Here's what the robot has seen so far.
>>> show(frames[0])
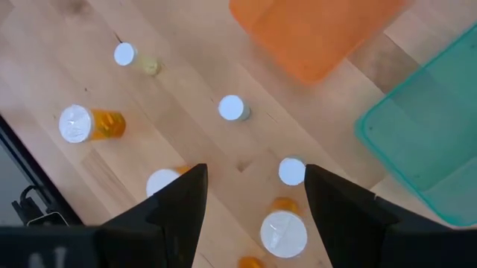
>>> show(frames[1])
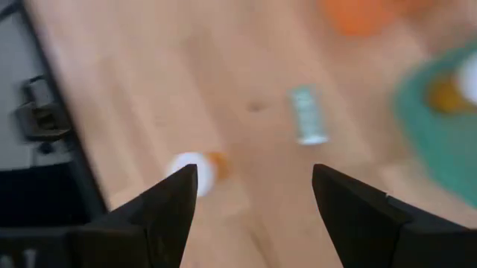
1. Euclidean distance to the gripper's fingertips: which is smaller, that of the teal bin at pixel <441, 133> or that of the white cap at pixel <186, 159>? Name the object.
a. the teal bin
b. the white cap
b.
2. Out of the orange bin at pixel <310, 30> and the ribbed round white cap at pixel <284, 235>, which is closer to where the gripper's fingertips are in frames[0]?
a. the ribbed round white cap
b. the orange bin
a.
